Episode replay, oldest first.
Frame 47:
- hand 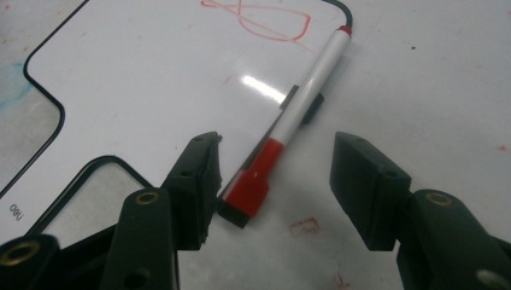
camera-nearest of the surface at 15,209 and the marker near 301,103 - The marker near 301,103.
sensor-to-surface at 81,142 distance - 16.9 cm.
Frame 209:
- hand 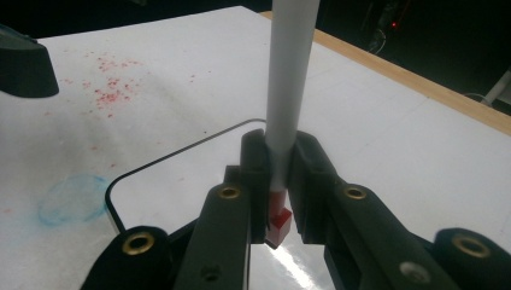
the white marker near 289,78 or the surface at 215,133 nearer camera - The white marker near 289,78.
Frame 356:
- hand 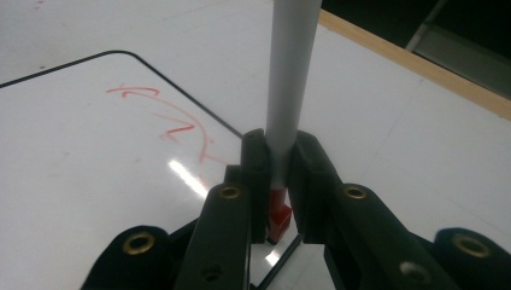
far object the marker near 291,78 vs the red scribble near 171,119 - The red scribble.
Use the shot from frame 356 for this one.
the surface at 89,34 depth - 23.2 cm.
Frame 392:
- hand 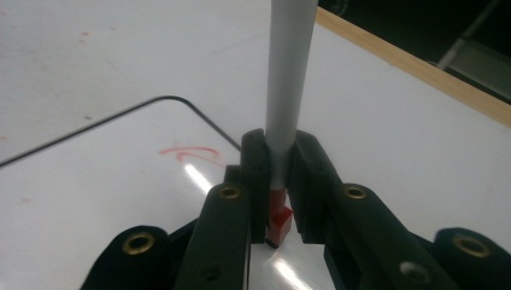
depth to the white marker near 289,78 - 7.4 cm.
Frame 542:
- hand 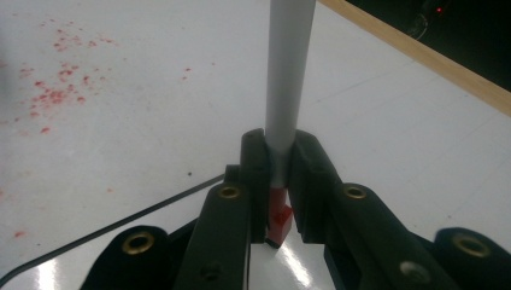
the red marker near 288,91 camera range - 7.8 cm.
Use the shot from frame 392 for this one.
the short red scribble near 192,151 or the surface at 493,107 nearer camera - The short red scribble near 192,151.
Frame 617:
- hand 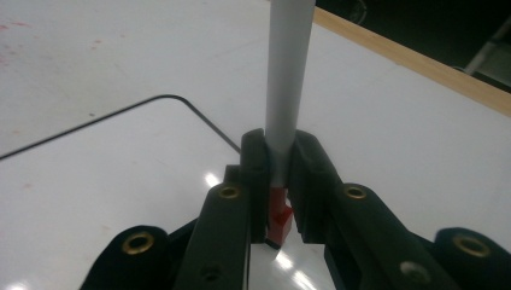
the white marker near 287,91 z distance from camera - 7.8 cm.
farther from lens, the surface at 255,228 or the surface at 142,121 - The surface at 142,121.
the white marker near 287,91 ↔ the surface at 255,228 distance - 4.2 cm.
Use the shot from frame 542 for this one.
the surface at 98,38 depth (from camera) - 23.8 cm.
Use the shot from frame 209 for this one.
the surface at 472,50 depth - 130.0 cm.
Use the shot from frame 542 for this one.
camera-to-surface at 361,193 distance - 7.1 cm.
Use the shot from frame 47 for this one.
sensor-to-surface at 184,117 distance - 16.0 cm.
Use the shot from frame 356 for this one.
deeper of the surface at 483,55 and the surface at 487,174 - The surface at 483,55.
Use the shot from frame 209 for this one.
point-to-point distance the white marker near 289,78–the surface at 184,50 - 34.3 cm.
